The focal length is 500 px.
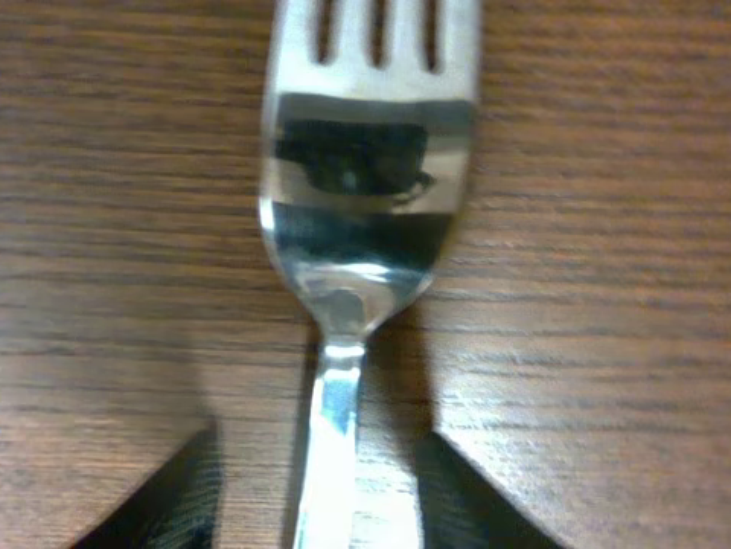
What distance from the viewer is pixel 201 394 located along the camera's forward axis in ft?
0.297

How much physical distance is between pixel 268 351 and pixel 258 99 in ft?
0.142

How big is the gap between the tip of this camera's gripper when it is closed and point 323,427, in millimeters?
10

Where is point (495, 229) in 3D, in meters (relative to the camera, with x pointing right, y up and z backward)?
(0.022, 0.008, -0.085)

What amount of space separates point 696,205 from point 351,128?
0.206 feet

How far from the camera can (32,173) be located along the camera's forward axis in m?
0.074

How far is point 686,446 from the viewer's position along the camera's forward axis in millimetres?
105

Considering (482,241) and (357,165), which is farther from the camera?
(482,241)

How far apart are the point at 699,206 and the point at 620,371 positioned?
32 millimetres

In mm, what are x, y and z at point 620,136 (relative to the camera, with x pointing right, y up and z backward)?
(40, 22, -82)

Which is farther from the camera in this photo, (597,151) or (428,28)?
(597,151)

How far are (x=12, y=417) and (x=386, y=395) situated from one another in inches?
2.84

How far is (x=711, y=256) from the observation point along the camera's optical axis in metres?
0.091

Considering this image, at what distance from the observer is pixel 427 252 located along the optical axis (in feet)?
0.222

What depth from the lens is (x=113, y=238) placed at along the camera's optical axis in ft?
0.260

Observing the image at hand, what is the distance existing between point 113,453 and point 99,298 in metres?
0.033

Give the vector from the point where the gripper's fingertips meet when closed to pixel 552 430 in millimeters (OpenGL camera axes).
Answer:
(46, 4, -6)

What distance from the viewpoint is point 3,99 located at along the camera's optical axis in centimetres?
7.0

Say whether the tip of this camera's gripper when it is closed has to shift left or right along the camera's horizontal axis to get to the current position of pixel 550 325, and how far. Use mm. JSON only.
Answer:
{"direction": "right", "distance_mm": 43}

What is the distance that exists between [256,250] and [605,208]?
0.192 feet

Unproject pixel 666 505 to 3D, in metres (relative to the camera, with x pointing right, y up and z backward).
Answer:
(0.062, -0.048, -0.110)

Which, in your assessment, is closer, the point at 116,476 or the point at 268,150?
the point at 268,150

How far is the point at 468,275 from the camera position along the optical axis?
8.8 centimetres

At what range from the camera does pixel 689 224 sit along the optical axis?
0.088 metres

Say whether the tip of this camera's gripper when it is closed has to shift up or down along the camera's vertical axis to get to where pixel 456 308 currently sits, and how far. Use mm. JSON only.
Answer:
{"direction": "up", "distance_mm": 28}
